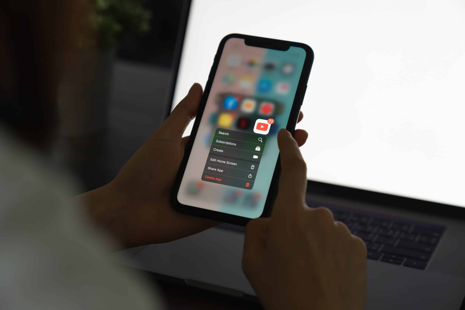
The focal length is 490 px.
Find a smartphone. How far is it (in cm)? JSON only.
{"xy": [241, 129], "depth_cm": 38.2}
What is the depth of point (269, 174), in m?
0.363
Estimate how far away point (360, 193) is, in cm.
47.5
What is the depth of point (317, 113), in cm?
47.0
